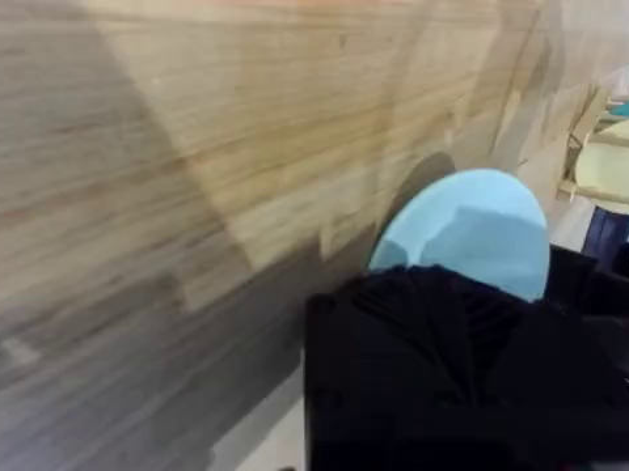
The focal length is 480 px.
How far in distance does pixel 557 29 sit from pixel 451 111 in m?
0.179

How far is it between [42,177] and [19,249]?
1.3cm

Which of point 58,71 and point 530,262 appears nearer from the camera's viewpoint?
point 58,71

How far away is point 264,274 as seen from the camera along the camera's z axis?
14.2cm

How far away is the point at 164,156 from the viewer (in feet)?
0.332

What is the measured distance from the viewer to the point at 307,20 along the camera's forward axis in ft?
0.416

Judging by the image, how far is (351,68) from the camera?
0.150 m

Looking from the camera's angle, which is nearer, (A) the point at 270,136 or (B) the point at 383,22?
(A) the point at 270,136

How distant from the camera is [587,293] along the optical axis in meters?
0.295

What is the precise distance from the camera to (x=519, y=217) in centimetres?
21.8

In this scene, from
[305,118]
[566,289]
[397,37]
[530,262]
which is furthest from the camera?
[566,289]

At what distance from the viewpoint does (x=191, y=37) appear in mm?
99

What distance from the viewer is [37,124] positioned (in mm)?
78

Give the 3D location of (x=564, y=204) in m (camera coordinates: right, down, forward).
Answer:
(0.322, -0.040, 0.633)

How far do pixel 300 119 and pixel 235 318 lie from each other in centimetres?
6.0

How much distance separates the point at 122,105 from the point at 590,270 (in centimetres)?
29.0

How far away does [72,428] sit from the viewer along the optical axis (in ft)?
0.331

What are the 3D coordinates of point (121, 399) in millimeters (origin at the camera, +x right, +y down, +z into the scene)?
(-45, 39, 110)

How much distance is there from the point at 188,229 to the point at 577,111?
504 mm

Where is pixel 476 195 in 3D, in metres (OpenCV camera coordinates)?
(0.069, -0.017, 0.209)

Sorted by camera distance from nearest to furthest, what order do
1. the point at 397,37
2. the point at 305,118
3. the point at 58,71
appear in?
the point at 58,71 < the point at 305,118 < the point at 397,37

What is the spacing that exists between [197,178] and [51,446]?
66 mm
